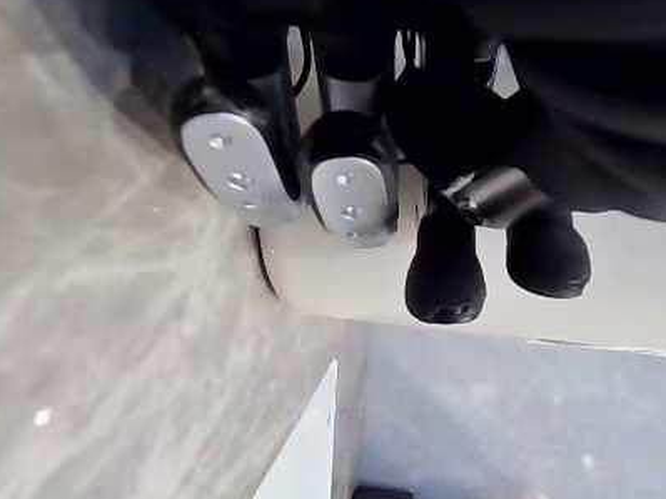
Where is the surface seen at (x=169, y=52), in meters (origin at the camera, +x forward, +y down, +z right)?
(0.104, -0.037, -0.030)

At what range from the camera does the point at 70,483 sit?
9.1 centimetres

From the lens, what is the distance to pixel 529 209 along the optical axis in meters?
0.083

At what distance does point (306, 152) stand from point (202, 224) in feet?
0.147

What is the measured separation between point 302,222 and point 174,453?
0.209ft

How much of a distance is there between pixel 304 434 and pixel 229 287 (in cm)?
12.7

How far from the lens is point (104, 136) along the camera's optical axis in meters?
0.091

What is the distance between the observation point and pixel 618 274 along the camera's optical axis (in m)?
0.129

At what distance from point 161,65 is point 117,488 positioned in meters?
0.081

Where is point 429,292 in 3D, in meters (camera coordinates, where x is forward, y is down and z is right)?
(0.102, 0.009, 0.020)

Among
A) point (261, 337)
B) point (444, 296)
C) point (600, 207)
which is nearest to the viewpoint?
point (600, 207)

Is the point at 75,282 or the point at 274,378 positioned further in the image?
the point at 274,378

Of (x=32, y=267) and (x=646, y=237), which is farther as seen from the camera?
(x=646, y=237)

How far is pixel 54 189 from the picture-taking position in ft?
0.270

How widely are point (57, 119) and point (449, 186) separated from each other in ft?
0.198

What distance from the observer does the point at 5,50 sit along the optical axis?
7.3 centimetres

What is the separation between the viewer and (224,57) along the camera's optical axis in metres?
0.081

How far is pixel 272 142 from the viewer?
0.089 m

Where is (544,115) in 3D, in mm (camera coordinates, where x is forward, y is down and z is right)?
(67, -19, 30)

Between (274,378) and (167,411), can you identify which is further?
(274,378)

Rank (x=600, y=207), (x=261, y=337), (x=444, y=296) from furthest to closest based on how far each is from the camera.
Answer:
(x=261, y=337), (x=444, y=296), (x=600, y=207)

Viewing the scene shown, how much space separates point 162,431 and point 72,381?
0.109ft

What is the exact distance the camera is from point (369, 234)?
0.336 ft
